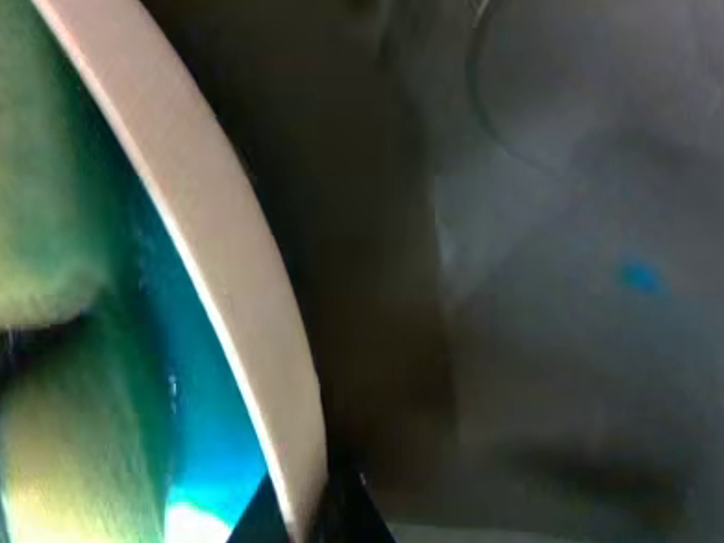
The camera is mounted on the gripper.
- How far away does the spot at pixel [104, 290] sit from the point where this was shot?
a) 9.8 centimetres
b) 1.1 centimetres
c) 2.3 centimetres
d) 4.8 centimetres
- a)
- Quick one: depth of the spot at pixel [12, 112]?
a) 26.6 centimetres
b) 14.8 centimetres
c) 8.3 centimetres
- c)
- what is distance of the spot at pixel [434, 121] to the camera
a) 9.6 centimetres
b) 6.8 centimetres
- b)
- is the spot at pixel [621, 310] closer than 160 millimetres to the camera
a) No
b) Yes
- b)
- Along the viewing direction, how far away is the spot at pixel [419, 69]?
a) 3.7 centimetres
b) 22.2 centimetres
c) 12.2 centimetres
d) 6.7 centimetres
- d)
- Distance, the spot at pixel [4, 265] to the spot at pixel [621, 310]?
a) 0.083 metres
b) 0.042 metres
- a)
